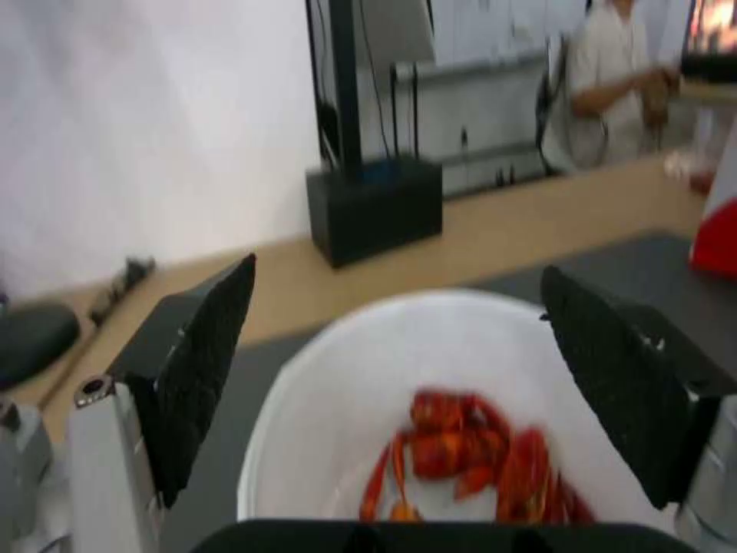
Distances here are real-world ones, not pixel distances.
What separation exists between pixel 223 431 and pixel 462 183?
312.1cm

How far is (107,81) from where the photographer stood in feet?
1.809

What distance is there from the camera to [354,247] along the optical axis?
1.872 ft

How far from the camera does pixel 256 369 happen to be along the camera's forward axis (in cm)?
41.6

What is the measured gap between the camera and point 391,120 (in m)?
2.920

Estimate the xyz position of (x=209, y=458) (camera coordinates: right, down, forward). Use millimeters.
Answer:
(-142, 122, 332)

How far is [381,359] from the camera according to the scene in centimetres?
29.6

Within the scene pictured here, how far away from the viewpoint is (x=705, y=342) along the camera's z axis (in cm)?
39.1

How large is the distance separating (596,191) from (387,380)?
663 mm

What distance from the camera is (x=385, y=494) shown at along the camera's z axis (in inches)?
10.46

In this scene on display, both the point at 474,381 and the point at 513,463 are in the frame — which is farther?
the point at 474,381

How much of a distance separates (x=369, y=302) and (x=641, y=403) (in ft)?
1.369

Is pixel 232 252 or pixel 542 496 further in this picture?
pixel 232 252

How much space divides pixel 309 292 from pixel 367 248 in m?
0.106

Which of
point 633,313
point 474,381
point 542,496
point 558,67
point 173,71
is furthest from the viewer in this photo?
point 558,67

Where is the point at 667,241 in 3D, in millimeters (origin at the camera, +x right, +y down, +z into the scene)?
(457, -40, 564)

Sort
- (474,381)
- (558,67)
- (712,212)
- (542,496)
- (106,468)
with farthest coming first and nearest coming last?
(558,67) → (712,212) → (474,381) → (542,496) → (106,468)

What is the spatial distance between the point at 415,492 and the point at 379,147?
281.3cm

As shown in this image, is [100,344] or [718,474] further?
[100,344]

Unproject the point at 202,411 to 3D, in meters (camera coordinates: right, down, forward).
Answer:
(-0.042, 0.026, 0.095)

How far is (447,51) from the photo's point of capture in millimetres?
2745

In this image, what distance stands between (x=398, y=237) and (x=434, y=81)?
8.692ft

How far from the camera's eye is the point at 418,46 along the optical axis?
1647mm
